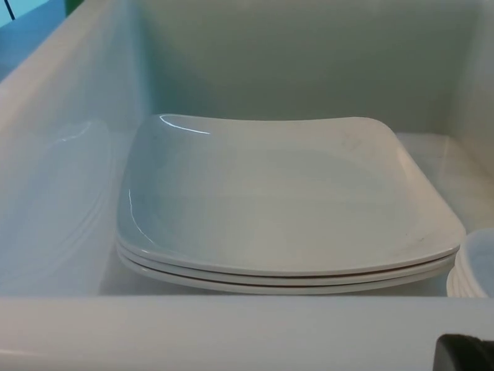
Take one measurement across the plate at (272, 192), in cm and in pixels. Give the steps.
True size ≈ 23.7 cm
Opposite edges: (119, 202), (451, 208)
Apparent size = √((451 − 119)² + (208 − 202)²) = 332 px
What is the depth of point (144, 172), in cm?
45.0
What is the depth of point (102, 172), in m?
0.38
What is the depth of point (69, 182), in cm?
31.6
